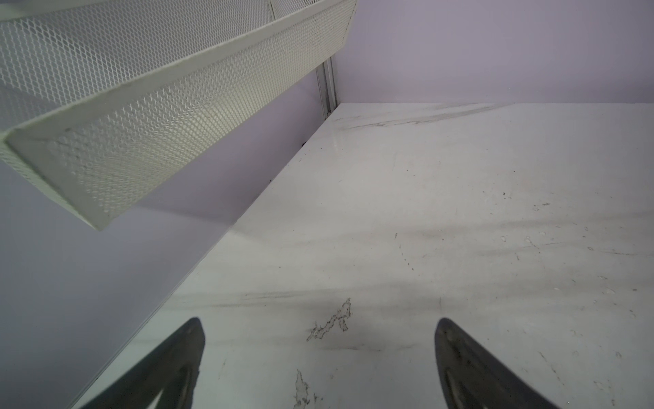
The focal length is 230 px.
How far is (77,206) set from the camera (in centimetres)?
10.6

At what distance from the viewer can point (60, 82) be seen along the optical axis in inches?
6.71

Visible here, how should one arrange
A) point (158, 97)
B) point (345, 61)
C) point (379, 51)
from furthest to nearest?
point (345, 61) > point (379, 51) > point (158, 97)

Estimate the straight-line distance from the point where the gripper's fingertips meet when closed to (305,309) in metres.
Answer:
0.124

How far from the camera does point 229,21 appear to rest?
0.907ft

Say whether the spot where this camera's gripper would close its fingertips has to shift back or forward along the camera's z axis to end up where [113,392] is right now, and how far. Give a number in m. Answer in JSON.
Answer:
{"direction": "back", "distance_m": 0.033}

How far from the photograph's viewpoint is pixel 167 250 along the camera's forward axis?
289 millimetres

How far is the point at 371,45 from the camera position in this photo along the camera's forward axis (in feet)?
1.494

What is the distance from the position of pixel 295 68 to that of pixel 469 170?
23.8 centimetres

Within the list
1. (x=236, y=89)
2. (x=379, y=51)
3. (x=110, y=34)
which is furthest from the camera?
(x=379, y=51)

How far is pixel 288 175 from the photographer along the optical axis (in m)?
0.366

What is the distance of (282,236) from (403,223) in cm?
14.1

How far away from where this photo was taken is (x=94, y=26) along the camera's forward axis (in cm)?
18.1

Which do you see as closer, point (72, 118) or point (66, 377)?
point (72, 118)

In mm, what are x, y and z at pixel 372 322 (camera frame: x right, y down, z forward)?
(43, 93, 191)

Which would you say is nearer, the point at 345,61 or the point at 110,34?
the point at 110,34

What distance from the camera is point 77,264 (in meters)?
0.220

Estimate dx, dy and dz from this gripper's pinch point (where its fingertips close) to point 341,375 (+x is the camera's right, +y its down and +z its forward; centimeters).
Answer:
(1.6, 6.9, 7.6)

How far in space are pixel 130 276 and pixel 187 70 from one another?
24.7 cm

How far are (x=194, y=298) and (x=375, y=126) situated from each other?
0.363 meters

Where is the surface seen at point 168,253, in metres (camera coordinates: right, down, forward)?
(-0.191, 0.061, 0.289)

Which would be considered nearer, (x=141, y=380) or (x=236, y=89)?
(x=141, y=380)

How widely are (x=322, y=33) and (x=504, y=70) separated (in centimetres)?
34.0

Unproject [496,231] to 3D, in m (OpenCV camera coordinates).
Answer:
(0.172, 0.027, 0.225)

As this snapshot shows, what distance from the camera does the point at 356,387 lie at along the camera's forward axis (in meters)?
0.163

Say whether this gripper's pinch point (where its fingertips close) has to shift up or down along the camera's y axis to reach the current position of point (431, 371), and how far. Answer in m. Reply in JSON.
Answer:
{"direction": "down", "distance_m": 0.060}

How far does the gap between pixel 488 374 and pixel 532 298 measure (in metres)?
0.165
